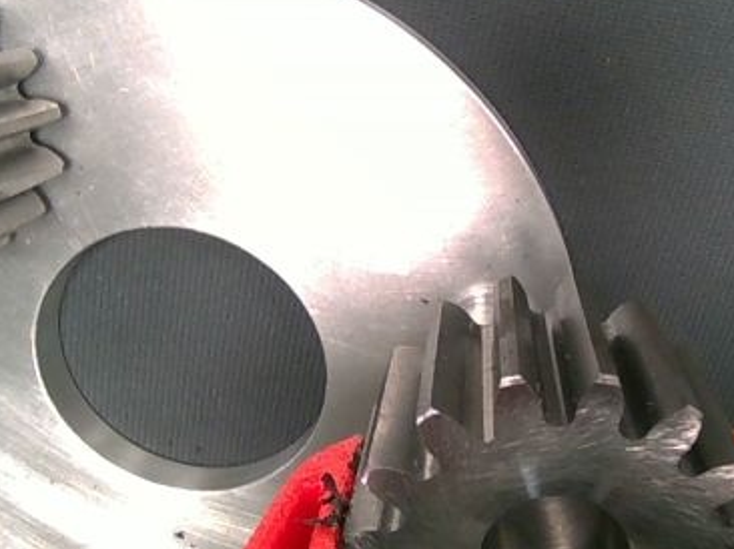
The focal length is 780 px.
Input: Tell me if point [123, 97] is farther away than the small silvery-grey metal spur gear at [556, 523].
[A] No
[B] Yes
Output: B
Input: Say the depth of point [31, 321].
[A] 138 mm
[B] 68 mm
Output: A
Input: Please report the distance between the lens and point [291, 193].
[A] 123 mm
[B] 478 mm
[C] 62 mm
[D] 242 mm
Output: A
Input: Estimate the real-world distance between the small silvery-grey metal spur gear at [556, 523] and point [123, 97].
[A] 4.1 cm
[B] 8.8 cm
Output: B
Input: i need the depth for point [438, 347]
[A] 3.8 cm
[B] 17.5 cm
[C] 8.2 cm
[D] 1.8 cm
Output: C
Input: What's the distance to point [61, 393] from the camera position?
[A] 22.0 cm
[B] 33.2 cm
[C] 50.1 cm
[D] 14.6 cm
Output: D
